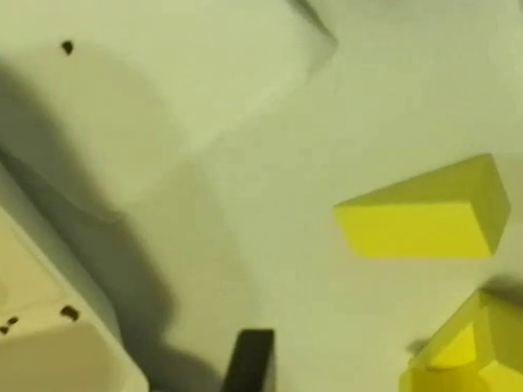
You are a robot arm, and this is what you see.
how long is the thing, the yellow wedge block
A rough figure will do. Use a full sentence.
The longest measurement of the yellow wedge block is around 6 centimetres.

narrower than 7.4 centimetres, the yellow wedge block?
Yes.

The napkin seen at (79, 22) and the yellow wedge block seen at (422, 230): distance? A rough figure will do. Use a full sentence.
From the napkin to the yellow wedge block it is 14 centimetres.

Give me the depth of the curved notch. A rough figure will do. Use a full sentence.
In this image, the depth of the curved notch is roughly 31 centimetres.

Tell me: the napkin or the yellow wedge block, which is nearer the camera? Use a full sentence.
Looking at the napkin and the yellow wedge block, what sits nearer the lens is the napkin.

